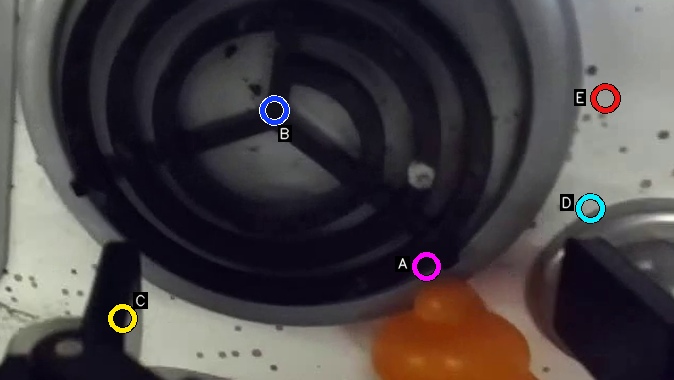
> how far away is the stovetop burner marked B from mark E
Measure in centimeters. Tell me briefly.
approx 7.6 centimetres
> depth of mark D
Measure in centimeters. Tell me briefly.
About 20.3 centimetres.
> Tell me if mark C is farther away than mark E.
no
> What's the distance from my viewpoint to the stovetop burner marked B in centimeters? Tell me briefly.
Its depth is about 18.8 centimetres.
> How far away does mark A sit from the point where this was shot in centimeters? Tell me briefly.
Depth: 20.0 centimetres.
